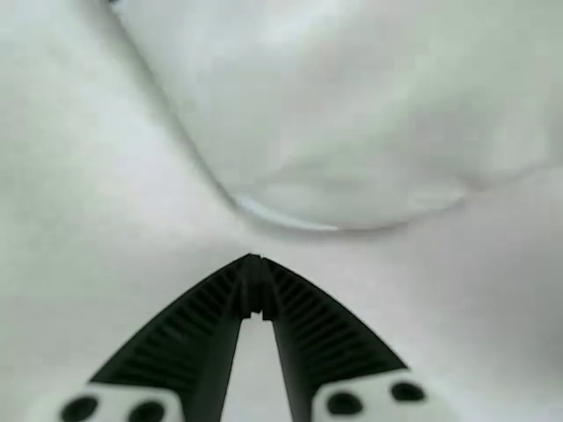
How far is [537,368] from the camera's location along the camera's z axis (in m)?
0.149

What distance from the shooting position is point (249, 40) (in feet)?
0.379

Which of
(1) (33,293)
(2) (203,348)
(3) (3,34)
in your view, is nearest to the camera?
(2) (203,348)

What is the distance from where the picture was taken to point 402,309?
143 millimetres

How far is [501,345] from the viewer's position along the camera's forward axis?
0.481 feet

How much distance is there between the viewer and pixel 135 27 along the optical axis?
11.6 centimetres

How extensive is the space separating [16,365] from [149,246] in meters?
0.077

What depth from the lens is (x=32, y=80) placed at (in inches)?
4.55

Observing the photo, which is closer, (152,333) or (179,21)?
(152,333)

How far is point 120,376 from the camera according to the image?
8.1 cm

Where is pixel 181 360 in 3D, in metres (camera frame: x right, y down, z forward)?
(-0.022, 0.032, 0.086)

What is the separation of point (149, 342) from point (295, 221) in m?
0.061

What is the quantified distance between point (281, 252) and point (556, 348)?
109 mm

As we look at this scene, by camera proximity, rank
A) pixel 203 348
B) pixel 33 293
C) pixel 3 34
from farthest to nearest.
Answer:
pixel 33 293 → pixel 3 34 → pixel 203 348

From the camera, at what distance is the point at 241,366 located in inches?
5.84

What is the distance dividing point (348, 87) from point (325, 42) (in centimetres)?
1.4

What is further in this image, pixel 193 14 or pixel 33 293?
pixel 33 293

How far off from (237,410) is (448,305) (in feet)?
0.294

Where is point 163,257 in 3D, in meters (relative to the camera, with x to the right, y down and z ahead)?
(-0.040, 0.015, 0.134)

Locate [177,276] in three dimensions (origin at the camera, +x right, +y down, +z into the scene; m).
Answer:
(-0.036, 0.022, 0.137)

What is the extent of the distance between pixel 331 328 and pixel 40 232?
101mm

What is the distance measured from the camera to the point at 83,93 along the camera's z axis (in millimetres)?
117
